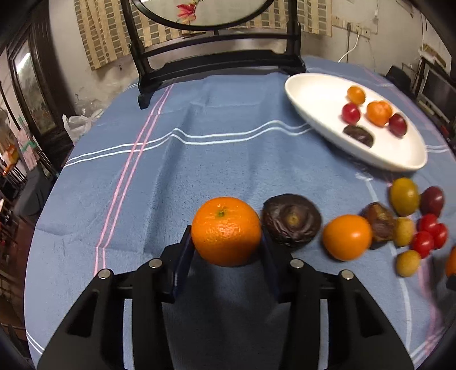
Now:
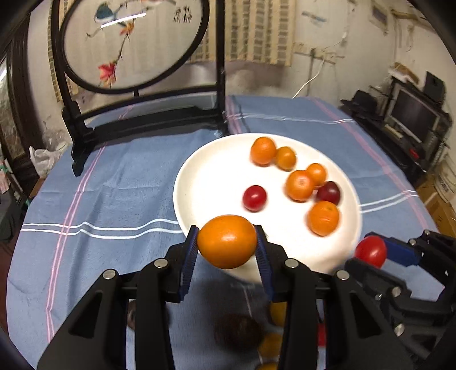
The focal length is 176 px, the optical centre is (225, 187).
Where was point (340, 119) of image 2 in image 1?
[385, 83]
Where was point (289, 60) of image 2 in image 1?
[330, 31]
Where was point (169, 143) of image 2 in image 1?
[249, 79]
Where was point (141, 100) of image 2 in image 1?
[222, 39]
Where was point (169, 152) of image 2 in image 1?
[252, 84]
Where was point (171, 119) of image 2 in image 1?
[250, 59]
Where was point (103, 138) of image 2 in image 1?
[174, 74]
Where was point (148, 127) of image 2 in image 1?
[226, 65]
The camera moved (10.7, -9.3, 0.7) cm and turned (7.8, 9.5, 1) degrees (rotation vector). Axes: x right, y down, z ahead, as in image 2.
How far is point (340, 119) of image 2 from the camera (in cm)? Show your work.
Same point in image 1: (385, 83)
Lens distortion: too large to triangulate
Depth by eye ≈ 44.2 cm
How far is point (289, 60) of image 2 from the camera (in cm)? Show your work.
Same point in image 1: (330, 31)
Lens distortion: too large to triangulate
Depth by eye ≈ 69.1 cm
